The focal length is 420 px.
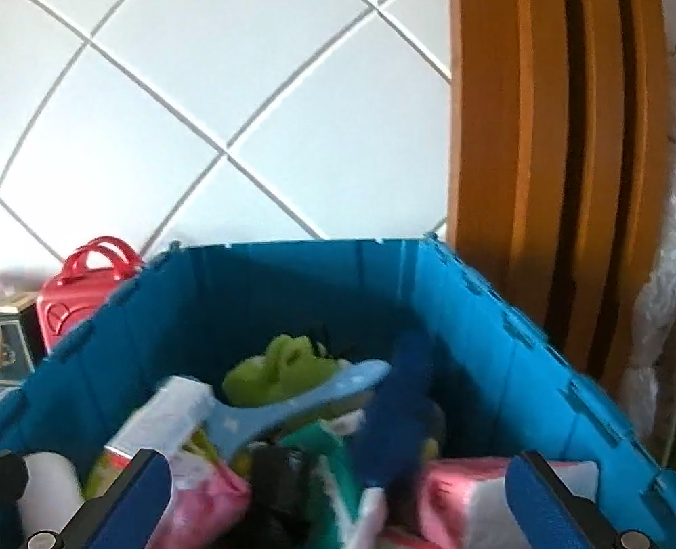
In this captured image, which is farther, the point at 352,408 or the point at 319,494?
the point at 352,408

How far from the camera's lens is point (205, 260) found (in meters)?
0.622

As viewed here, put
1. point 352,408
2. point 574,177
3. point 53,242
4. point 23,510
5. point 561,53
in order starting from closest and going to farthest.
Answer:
point 23,510 → point 352,408 → point 561,53 → point 574,177 → point 53,242

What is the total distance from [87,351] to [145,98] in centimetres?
61.7

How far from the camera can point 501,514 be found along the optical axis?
0.167m

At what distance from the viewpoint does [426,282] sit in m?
0.591

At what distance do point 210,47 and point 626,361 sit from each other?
45.16 inches

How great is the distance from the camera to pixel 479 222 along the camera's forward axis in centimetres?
73.7

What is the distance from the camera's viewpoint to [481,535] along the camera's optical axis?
0.532 feet

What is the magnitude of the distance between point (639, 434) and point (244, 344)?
1.037 meters

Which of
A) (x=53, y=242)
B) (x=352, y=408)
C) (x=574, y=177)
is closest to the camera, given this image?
(x=352, y=408)

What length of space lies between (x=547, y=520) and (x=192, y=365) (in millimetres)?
555

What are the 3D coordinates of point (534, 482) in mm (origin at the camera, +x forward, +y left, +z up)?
(86, -50, -50)

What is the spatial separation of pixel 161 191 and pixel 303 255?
14.78 inches

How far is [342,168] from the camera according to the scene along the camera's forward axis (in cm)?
80.2

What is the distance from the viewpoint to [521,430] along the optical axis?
281 millimetres

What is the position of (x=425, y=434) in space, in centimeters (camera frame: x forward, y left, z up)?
(27.3, -6.2, -11.2)

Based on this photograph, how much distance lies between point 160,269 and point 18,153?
615 mm

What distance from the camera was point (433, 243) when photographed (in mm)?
572

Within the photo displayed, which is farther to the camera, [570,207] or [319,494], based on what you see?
[570,207]

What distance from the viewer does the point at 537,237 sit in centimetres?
71.1

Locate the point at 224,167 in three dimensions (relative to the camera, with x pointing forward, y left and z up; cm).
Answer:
(78.7, 22.2, 21.6)

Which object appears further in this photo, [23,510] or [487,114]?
[487,114]
